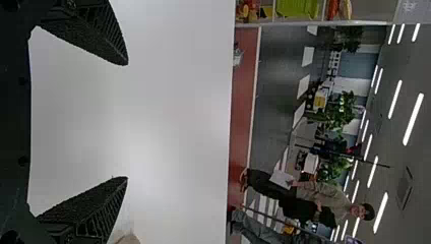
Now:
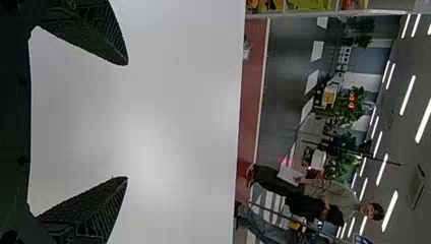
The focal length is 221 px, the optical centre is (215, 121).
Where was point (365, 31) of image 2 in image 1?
[354, 36]
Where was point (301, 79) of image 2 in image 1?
[292, 84]
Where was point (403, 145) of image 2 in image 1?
[392, 148]
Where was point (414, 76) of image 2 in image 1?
[400, 81]
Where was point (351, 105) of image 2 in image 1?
[341, 109]
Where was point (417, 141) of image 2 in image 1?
[405, 144]
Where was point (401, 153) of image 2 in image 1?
[390, 155]
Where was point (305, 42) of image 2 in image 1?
[296, 48]
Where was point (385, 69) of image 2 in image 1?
[374, 74]
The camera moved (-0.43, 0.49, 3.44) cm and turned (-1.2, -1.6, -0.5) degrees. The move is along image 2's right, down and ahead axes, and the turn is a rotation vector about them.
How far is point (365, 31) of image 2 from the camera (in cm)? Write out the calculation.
Same point in image 1: (354, 36)
Lens distortion: small
Corrected for the turn = (354, 36) rotated by (1.2, 1.6, 0.5) degrees = (365, 30)
Disparity in y = 30 − 31 = -1 px, too small to triangulate
Depth by eye ≈ 761.2 cm
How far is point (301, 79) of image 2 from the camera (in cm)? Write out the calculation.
Same point in image 1: (292, 84)
Lens distortion: small
Corrected for the turn = (292, 84) rotated by (1.2, 1.6, 0.5) degrees = (300, 80)
Disparity in x = 300 − 301 = -1 px, too small to triangulate
Depth by eye ≈ 503.2 cm
